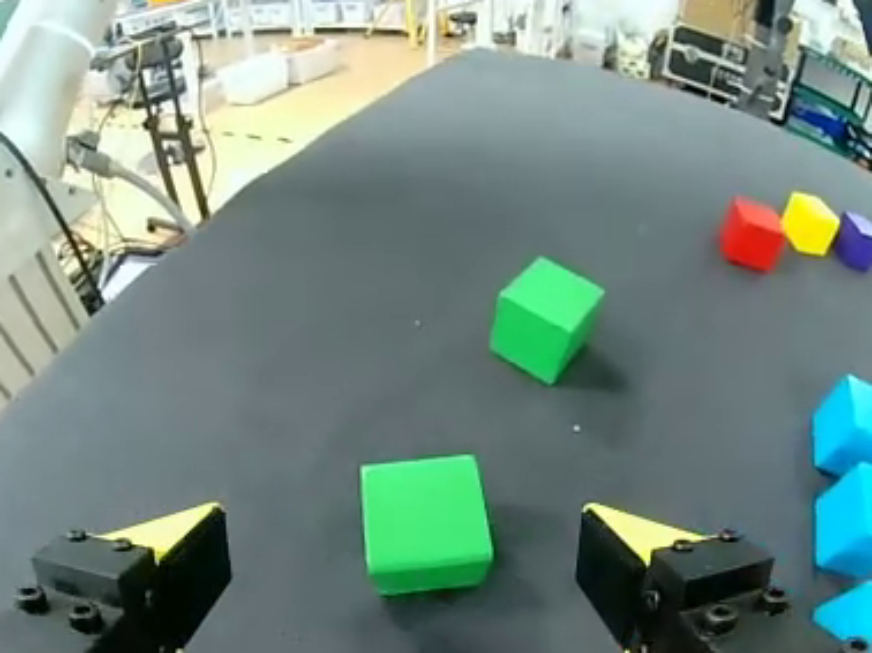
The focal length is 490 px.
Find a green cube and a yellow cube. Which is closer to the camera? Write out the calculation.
Green cube: at (430, 541), depth ≈ 11.0 cm
Yellow cube: at (808, 220), depth ≈ 24.1 cm
Compare the depths: 11.0 < 24.1
Closer: green cube
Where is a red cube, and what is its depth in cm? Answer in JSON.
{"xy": [753, 241], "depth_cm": 22.6}
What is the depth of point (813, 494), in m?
0.139
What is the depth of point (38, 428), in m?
0.160
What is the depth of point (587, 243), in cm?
24.5
